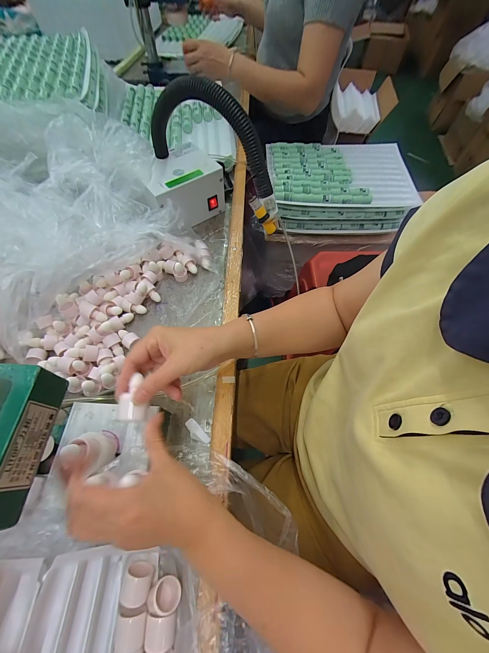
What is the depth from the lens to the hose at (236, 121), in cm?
43.5
